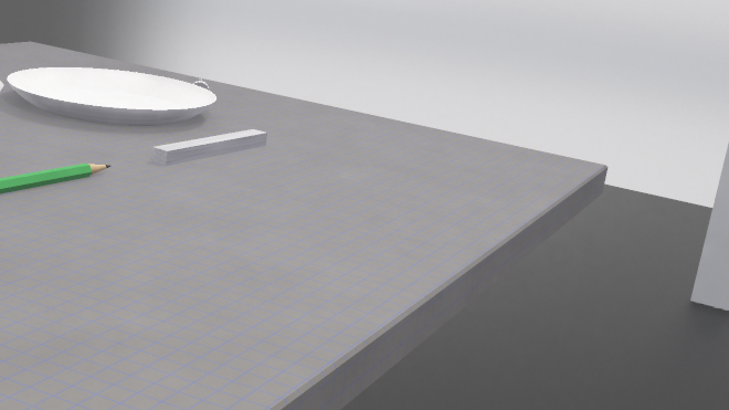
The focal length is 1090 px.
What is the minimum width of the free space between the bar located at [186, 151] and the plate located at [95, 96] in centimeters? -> 5.5 cm
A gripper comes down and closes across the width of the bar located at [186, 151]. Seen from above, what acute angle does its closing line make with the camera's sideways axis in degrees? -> 28 deg
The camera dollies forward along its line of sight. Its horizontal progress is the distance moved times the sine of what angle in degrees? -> 75 deg
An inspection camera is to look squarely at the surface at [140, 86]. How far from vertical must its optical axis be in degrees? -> 36 deg
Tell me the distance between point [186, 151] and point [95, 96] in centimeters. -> 22.6 cm
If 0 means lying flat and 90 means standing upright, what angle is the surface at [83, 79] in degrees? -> 39 deg
